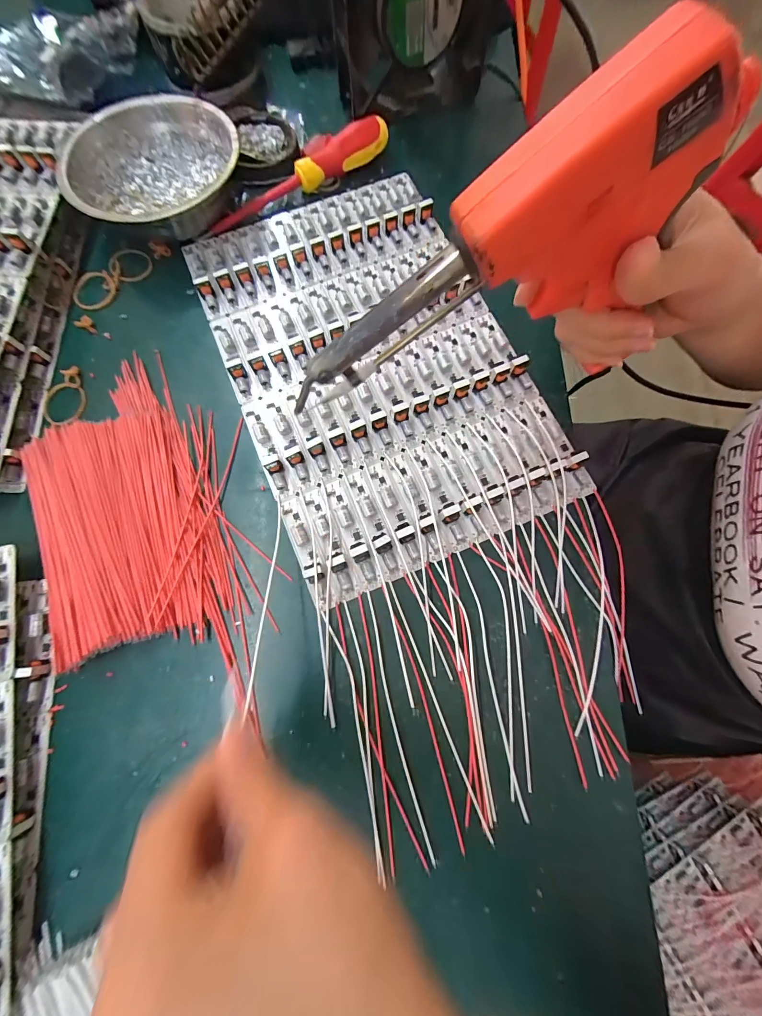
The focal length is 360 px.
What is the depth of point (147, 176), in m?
0.256
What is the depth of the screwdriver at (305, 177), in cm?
28.5
